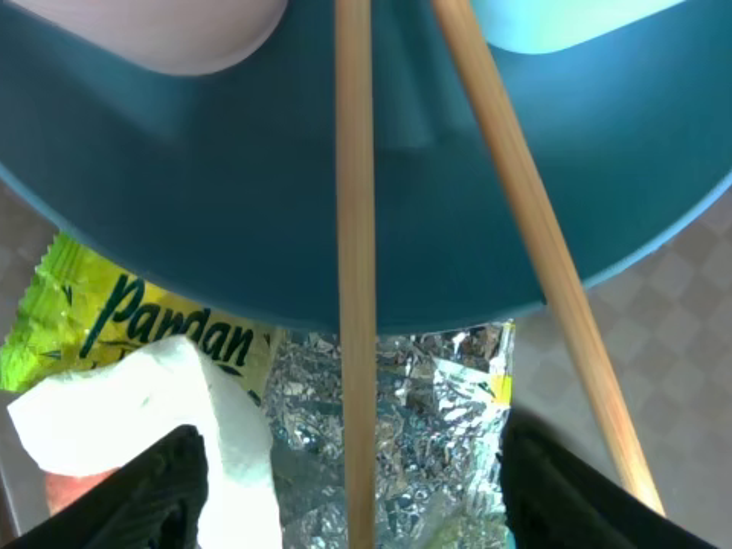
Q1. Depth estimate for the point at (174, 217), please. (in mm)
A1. 111 millimetres

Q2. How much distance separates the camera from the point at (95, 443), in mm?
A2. 117 millimetres

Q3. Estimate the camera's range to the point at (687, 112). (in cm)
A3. 11.7 centimetres

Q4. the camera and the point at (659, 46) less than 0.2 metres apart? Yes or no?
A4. Yes

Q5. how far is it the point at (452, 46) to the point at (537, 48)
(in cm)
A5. 4.4 centimetres

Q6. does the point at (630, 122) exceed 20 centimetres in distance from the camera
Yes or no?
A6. No

